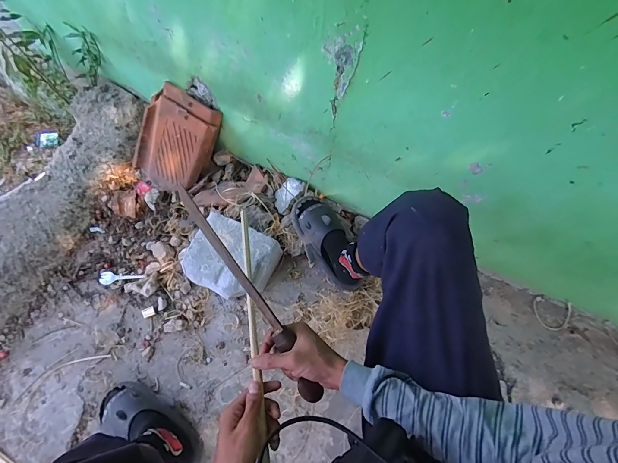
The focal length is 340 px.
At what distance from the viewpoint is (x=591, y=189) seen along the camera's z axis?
58.9cm

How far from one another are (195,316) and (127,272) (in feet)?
0.836

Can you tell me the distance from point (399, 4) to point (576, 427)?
0.577m

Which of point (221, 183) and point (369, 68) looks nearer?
point (369, 68)

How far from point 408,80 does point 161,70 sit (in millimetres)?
721

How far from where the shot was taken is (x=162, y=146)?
1053mm

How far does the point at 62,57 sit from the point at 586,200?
156.2 centimetres

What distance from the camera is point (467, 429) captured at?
16.36 inches

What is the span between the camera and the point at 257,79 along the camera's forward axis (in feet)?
2.603

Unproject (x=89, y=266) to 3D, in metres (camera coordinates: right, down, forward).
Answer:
(-0.663, 0.106, 1.031)

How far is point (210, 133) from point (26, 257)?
2.095 ft

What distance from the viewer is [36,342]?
94.0 cm

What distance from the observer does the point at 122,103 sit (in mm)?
1141

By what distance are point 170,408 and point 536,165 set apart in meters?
0.962

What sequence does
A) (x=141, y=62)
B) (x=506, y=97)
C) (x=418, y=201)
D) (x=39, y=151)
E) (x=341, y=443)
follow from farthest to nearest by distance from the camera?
1. (x=39, y=151)
2. (x=141, y=62)
3. (x=341, y=443)
4. (x=506, y=97)
5. (x=418, y=201)

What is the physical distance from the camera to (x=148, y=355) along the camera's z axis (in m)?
0.928

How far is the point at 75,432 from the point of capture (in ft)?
2.775

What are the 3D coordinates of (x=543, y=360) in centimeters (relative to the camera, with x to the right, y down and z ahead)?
(58.4, 32.1, 85.1)

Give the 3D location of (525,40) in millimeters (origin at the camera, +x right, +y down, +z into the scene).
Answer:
(298, -263, 469)

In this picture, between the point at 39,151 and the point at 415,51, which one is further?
the point at 39,151

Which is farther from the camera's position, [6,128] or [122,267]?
[6,128]

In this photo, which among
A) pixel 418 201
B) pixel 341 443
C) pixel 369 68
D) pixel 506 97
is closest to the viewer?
pixel 418 201

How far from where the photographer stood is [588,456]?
29.9 centimetres
